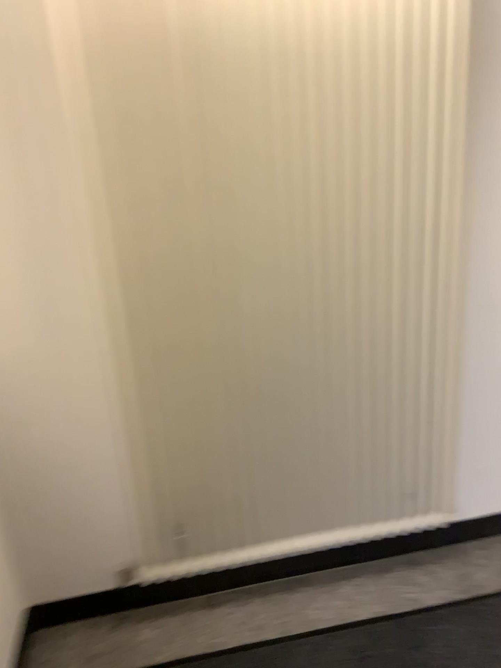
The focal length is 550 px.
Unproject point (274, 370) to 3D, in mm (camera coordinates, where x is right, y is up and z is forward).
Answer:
(71, -127, 1597)

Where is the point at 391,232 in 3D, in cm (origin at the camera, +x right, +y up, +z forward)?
(39, 26, 153)

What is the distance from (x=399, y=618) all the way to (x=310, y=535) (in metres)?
0.35

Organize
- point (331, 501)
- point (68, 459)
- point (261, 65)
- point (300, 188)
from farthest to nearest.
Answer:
point (331, 501)
point (68, 459)
point (300, 188)
point (261, 65)

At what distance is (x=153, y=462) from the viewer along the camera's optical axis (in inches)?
65.7

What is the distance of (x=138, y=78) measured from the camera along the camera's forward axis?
1319 mm

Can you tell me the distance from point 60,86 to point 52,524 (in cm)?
126

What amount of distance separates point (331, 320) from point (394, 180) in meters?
0.42

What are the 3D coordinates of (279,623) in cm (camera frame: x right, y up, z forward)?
(9, -91, 170)

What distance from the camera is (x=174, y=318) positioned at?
59.4 inches

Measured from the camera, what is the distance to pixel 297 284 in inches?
60.9

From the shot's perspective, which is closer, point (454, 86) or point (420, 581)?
point (454, 86)

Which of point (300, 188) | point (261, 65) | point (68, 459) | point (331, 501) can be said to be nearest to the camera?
point (261, 65)

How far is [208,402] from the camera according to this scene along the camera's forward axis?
5.29 feet

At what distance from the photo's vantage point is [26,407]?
5.19ft

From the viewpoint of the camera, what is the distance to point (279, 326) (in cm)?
159

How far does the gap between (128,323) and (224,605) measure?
985 mm

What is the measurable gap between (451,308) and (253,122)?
781 mm

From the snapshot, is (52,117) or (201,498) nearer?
(52,117)

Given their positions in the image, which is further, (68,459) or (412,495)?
(412,495)

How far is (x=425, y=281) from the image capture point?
5.24ft

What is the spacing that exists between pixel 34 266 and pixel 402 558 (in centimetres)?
154

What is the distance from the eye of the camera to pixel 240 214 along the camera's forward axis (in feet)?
4.82
